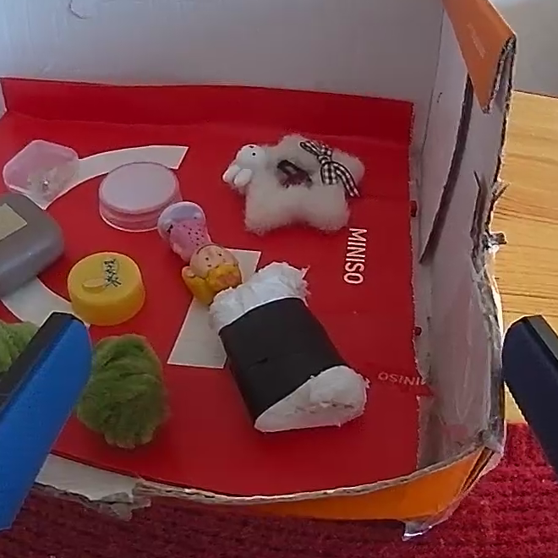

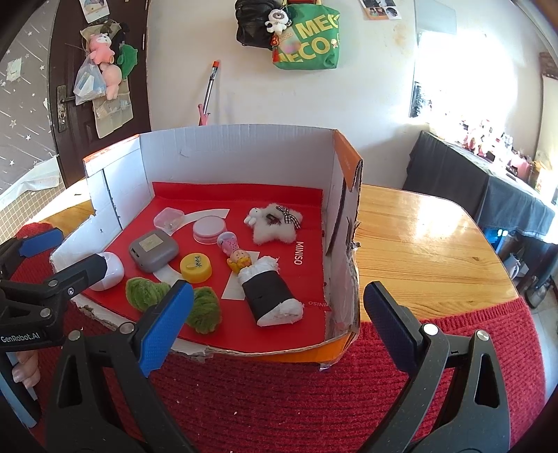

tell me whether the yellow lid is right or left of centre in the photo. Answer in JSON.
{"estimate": "left"}
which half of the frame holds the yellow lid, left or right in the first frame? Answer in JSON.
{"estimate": "left"}
